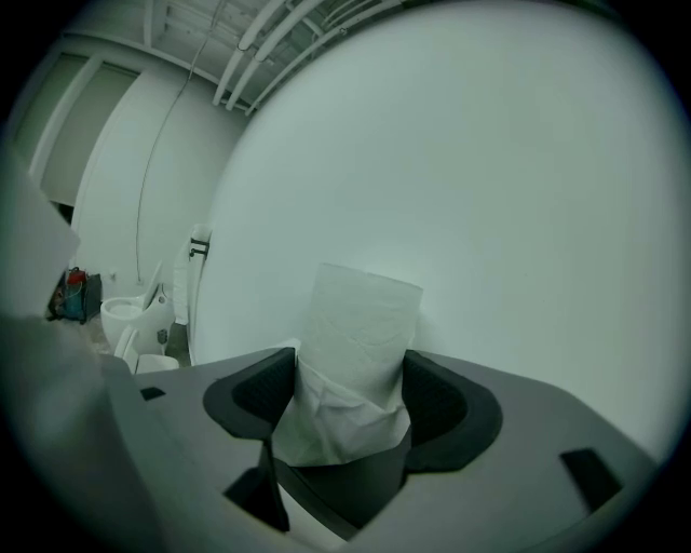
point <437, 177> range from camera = 13.3 centimetres
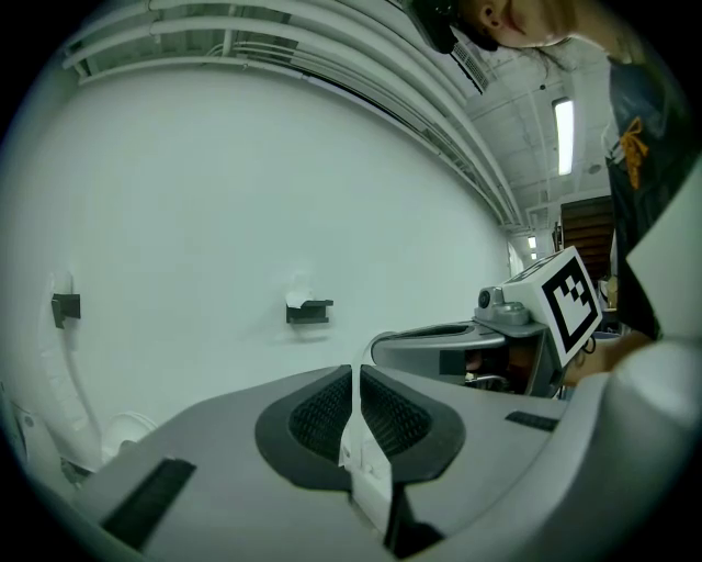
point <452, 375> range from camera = 9.7 centimetres
